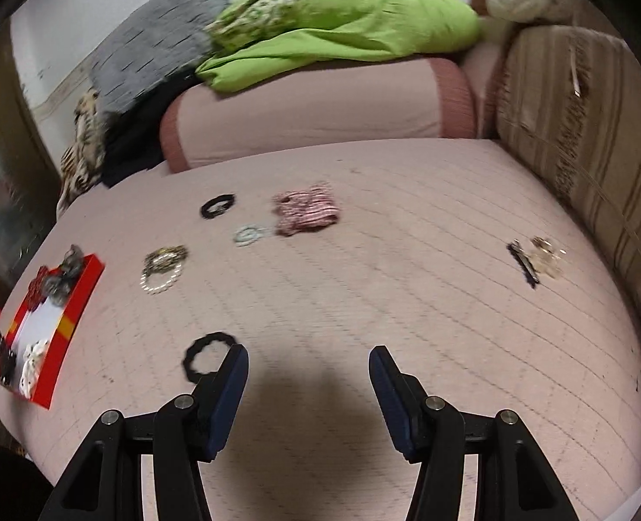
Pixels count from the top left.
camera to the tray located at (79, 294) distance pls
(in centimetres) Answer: 27.3
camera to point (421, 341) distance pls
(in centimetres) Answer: 19.9
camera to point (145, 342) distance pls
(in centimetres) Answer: 23.3
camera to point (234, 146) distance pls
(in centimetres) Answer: 57.5
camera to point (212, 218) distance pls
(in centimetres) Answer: 38.0
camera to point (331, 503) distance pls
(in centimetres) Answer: 12.0
